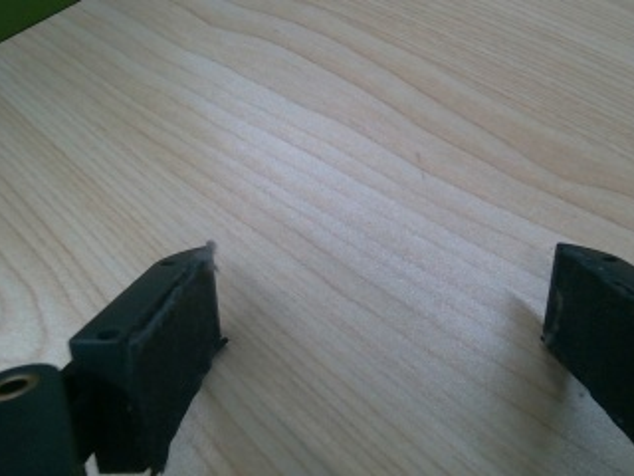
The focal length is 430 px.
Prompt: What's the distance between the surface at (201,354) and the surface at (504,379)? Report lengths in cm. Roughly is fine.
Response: Straight line: 9 centimeters.

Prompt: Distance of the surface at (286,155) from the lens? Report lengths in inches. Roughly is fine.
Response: 7 inches from the camera.

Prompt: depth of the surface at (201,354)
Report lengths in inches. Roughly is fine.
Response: It's roughly 4 inches from the lens.

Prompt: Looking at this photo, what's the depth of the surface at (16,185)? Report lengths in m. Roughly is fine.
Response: Around 0.18 meters.

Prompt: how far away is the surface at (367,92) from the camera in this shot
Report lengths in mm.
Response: 189 millimeters, roughly.

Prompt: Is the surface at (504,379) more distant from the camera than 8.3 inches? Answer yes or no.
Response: No.

